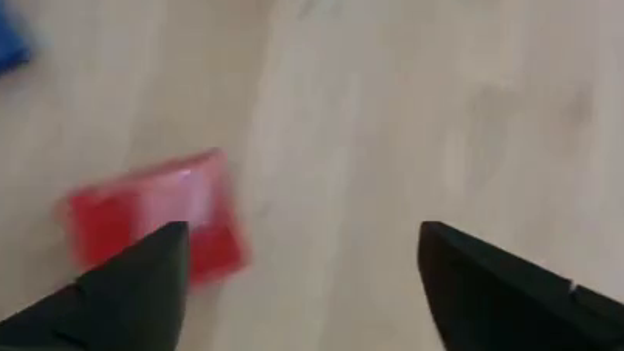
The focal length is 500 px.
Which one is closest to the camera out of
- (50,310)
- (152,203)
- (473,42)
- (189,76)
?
(50,310)

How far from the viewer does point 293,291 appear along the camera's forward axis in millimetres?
209

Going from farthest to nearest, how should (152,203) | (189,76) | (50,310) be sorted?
(189,76) → (152,203) → (50,310)

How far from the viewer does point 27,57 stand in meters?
0.163

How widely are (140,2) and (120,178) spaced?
0.070 meters

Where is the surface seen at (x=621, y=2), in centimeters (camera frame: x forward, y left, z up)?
(29.9, -17.3, 9.8)

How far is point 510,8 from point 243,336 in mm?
207

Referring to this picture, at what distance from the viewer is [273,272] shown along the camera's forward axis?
8.10 inches

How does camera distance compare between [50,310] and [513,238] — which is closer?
[50,310]

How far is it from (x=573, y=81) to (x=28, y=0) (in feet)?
0.869

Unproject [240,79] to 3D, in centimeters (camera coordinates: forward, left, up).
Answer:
(20.4, 3.0, 4.0)

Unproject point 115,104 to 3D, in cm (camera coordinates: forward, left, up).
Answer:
(18.3, 7.5, 2.7)

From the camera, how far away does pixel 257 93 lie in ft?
0.679

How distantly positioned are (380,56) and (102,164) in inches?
5.14

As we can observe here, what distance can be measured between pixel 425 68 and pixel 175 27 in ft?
0.386

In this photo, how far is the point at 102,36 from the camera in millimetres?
182

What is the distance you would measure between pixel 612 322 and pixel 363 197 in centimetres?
15.8

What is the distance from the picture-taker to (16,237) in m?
0.167

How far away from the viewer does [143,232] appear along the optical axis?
0.521ft

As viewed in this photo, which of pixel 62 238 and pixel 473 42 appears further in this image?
pixel 473 42

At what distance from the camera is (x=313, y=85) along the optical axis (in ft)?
0.714

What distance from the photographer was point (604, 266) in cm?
28.1
